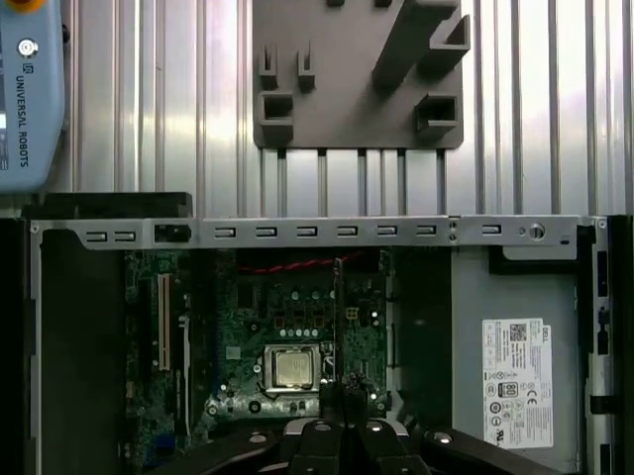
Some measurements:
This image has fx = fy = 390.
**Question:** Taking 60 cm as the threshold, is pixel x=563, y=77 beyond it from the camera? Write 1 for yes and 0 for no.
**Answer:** 0

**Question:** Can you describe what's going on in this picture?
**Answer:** A robot's gripper is positioned over an open computer case, with a green circuit board and a labelled power supply visible inside. Behind the case, a grey fixture with several raised holders sits on a ridged metal surface. Part of a blue-grey Universal Robots control pendant shows at the upper left.

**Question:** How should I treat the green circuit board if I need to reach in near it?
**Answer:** Gently, with power off and static grounded.

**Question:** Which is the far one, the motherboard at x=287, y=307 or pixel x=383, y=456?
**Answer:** the motherboard at x=287, y=307

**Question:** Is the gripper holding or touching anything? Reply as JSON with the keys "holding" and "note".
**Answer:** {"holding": "unclear", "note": "A thin dark upright piece is at the gripper's tip, but it may be part of the tool itself."}

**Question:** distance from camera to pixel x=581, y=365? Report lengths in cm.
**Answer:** 23.2 cm

